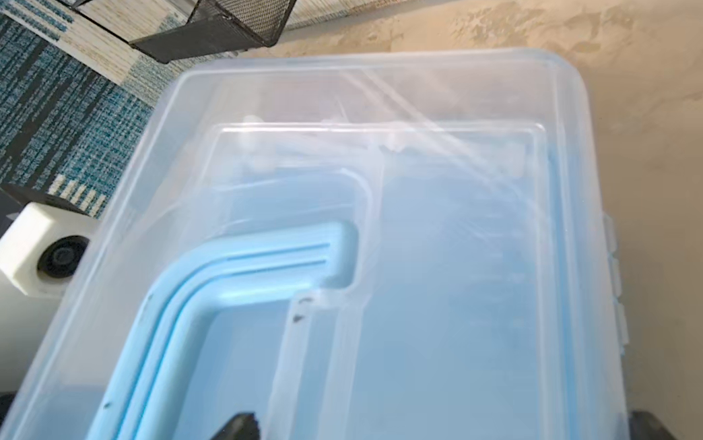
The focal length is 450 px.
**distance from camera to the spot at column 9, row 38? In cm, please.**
Approximately 67.8 centimetres.

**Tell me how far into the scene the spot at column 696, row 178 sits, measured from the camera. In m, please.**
Approximately 0.182 metres.

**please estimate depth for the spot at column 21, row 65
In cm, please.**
The depth is 69.0 centimetres.

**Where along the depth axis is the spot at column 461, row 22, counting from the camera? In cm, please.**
About 36.4 centimetres.

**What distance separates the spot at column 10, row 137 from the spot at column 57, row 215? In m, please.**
Looks like 0.584 metres.

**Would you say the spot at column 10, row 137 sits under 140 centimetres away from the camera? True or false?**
True.

